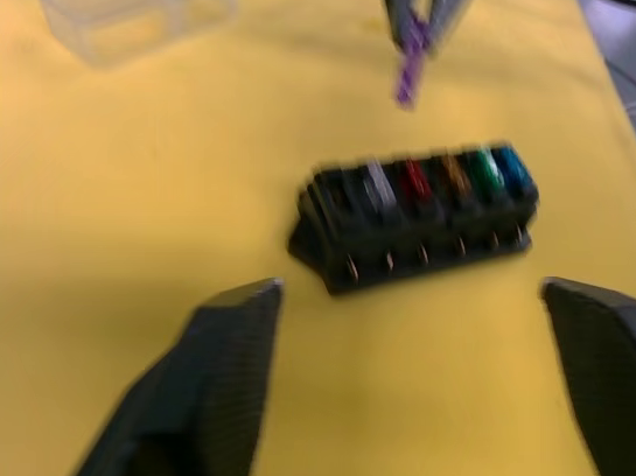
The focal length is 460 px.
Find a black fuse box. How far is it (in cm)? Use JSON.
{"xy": [364, 235], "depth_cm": 15.9}
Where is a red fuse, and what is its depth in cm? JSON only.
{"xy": [417, 184], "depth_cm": 16.9}
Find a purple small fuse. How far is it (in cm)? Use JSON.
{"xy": [417, 42], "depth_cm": 10.2}
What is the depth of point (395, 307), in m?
0.178
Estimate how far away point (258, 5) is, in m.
0.270
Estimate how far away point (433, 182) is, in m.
0.176
